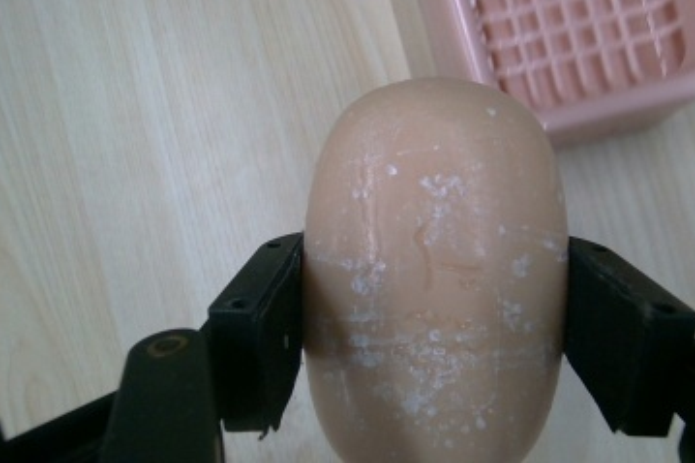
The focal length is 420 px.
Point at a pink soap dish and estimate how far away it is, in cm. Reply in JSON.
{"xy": [604, 61], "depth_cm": 12.1}
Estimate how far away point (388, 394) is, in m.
0.075
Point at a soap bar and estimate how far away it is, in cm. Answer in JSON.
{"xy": [436, 239], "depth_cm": 7.3}
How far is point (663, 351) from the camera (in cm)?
6.5
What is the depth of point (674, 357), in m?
0.066
